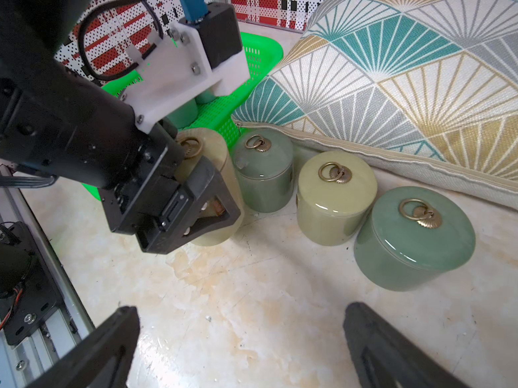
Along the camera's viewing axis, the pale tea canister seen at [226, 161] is 17.7 centimetres out.
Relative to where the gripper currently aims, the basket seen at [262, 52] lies 4.3 centimetres to the right and 12.6 centimetres up.
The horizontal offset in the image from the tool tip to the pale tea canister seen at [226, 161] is 1.1 centimetres to the left.
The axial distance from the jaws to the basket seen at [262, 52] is 41.9 centimetres.
